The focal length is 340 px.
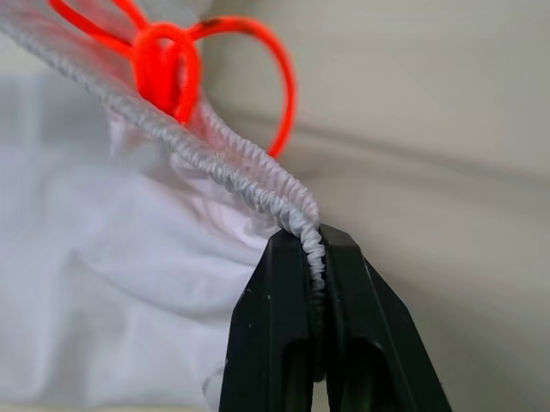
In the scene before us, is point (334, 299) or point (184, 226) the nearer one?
point (334, 299)

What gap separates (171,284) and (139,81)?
0.062 m

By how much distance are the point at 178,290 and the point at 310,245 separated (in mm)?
55

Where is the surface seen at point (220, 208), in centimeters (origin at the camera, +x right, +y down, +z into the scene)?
(-1.6, 0.1, 10.6)

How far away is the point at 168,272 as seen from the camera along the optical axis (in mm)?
110

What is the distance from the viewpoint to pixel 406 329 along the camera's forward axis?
61mm

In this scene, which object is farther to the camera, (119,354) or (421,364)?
(119,354)

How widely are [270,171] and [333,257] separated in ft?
0.101

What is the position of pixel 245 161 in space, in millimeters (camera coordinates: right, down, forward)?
(-7, -12, 92)

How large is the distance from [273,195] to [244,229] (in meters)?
0.023

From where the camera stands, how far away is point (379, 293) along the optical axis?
65 millimetres

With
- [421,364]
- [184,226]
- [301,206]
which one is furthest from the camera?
[184,226]

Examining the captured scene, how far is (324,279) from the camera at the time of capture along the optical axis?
0.235 ft

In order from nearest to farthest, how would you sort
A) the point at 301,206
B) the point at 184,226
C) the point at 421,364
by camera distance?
the point at 421,364 < the point at 301,206 < the point at 184,226

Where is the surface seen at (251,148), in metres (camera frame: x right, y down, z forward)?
(-0.005, -0.016, 0.095)

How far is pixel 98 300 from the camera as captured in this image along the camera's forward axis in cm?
12.0

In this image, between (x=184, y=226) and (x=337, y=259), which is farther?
(x=184, y=226)

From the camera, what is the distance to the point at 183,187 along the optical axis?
0.369ft

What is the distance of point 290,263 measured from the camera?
0.226 ft

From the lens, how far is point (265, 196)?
0.080 m

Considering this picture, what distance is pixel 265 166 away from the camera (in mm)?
91

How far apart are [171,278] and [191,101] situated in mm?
56
